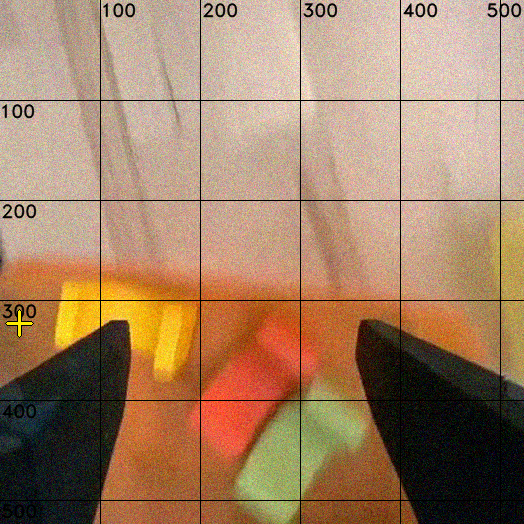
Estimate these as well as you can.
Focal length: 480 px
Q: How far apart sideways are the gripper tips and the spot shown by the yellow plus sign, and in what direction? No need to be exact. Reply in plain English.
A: Approximately 4 inches left.
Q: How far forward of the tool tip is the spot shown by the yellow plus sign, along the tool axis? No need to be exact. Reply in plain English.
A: Around 3 inches forward.
